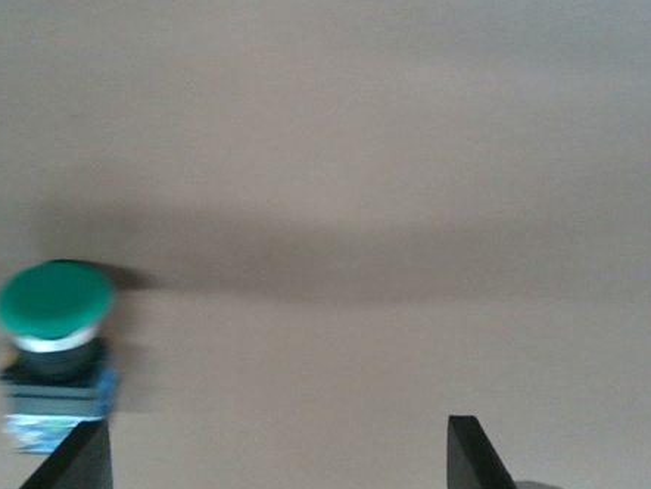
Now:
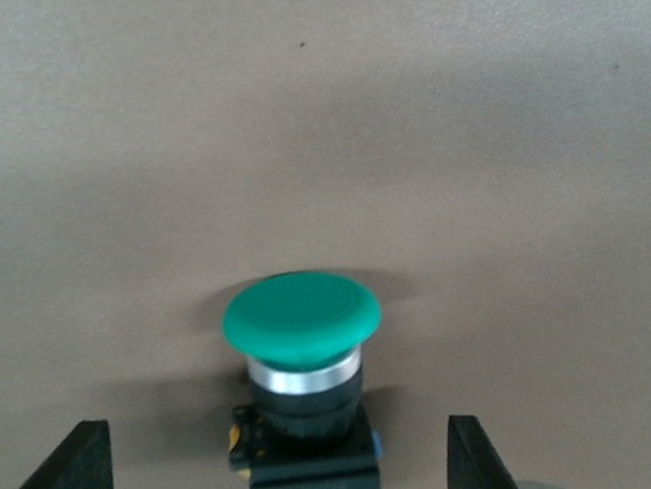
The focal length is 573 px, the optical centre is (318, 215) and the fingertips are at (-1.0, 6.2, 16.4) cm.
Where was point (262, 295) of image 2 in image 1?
[27, 285]
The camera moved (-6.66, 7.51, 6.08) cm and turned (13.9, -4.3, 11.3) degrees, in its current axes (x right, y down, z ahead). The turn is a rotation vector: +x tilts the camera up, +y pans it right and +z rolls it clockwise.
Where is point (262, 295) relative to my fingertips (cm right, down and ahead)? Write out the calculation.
Match in image 1: (27, 285)
Lens distortion: small
With the camera's turn undone = (27, 285) rotated by (-13.9, 4.3, -11.3) degrees = (94, 483)
Parallax in y = 483 - 295 = 188 px
Pixels from centre = 483 - 215 = 268 px
Depth = (focal length × move down - pixels from centre × move ahead) / parallax = (573 × 7.51 - 268 × 6.08) / 188 = (4303.23 - 1629.44) / 188 = 2673.79 / 188 = 14.2 cm
Right of the camera = (x - centre x) × depth / focal length = (262 - 318) × 14.2 / 573 = -1.4 cm
Down from the camera = (y - centre y) × depth / focal length = (295 - 215) × 14.2 / 573 = 2.0 cm
Offset = (right, down, depth) - fingertips = (-1.4, 2.0, 14.2) - (-1.0, 6.2, 16.4) = (-0.4, -4.2, -2.2) cm
Would closing now pinch that exact spot? no
